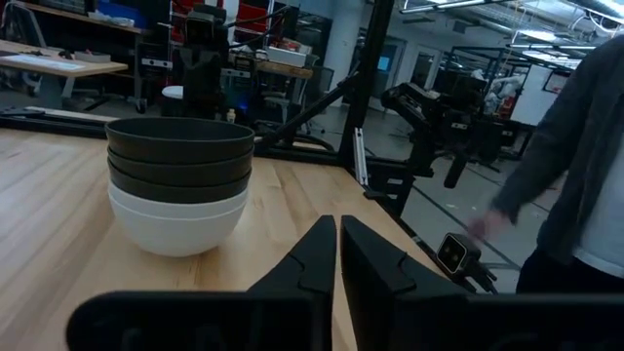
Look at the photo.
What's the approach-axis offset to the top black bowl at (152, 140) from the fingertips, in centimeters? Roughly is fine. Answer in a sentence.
Along the gripper's pointing direction, the top black bowl at (152, 140) lies ahead of the fingertips by 17 centimeters.

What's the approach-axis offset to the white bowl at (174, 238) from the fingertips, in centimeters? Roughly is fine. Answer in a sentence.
Along the gripper's pointing direction, the white bowl at (174, 238) lies ahead of the fingertips by 18 centimeters.

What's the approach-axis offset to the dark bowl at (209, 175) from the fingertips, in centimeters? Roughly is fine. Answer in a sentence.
Along the gripper's pointing direction, the dark bowl at (209, 175) lies ahead of the fingertips by 19 centimeters.

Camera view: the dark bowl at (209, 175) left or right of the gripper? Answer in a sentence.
To bring the tool in line with the dark bowl at (209, 175), nudge it left.

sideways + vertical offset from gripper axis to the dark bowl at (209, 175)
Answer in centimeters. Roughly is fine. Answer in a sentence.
To line the gripper up with the dark bowl at (209, 175) in its own frame, it should move 11 centimeters to the left and 4 centimeters down.

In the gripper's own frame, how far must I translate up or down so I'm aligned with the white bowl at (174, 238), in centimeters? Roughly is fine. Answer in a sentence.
The up/down offset of the white bowl at (174, 238) from the tool axis, in the end effector's frame, is 11 centimeters down.

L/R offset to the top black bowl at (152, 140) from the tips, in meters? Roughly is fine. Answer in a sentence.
The sideways correction needed to align the end effector with the top black bowl at (152, 140) is 0.15 meters to the left.

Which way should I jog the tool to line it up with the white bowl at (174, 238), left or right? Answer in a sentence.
Relative to my fingers, the white bowl at (174, 238) is on my left.

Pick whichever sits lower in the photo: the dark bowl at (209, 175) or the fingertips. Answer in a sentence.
The fingertips are lower in the photo.

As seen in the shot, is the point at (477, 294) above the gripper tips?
No.

